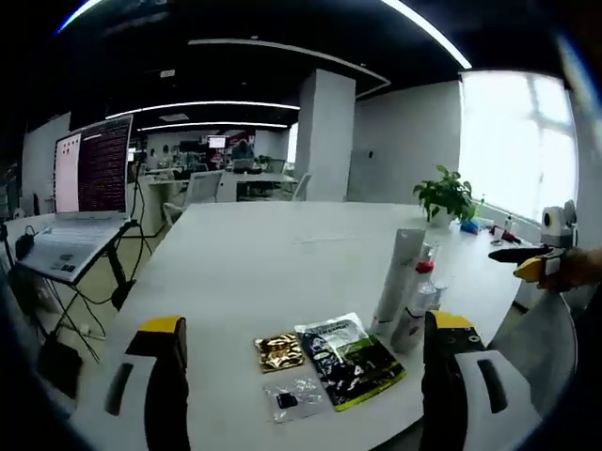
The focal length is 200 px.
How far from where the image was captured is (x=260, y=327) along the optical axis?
0.290 metres

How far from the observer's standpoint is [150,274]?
36.6 centimetres

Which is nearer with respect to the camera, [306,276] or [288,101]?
[306,276]

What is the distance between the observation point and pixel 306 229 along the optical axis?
2.514 feet

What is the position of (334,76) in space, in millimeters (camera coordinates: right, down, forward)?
(488, -2452, 2590)

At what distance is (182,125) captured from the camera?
4420mm

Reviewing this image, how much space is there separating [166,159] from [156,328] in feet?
20.016

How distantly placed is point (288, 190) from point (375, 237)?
263.3 centimetres

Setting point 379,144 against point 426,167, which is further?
point 379,144

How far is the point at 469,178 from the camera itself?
181.9cm

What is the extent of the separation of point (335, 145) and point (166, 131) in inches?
194.76

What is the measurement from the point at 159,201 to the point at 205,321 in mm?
2771

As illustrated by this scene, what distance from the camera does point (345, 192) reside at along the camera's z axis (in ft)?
10.960

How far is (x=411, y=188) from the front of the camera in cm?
270.7

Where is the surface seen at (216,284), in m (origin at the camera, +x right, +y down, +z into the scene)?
(-0.190, 0.128, 0.387)

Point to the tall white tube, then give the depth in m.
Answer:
(393,279), 0.252 m

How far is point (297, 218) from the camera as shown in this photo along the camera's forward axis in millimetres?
899
